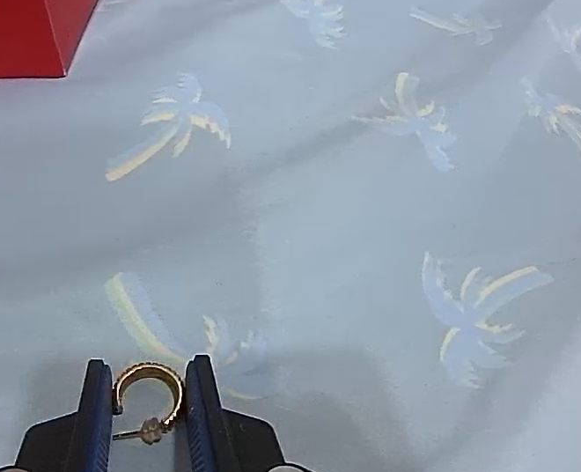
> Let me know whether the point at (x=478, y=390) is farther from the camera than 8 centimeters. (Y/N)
Y
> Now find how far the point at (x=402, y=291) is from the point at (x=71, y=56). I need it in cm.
16.2 centimeters
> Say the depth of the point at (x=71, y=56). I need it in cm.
20.8 centimeters
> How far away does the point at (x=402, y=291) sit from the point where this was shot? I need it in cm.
15.5 centimeters
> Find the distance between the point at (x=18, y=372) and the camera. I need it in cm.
12.1 centimeters
